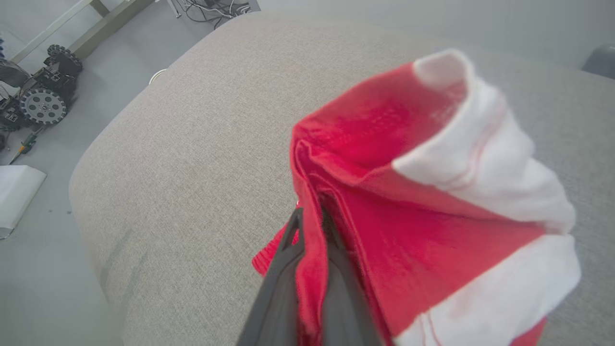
Along the optical axis, the spot at pixel 266,151 is offset behind the spot at pixel 561,328 by 5 in.
Along the optical axis, the spot at pixel 156,323 is offset behind the spot at pixel 568,164 by 2 in.
Along the optical axis, the spot at pixel 90,16 is offset behind the spot at pixel 232,27 by 40 in.
Along the camera's viewing axis, the spot at pixel 544,156 is 6 in out.
Measured in 3D, the distance from the spot at pixel 156,323 to the spot at pixel 544,156 is 13 in.
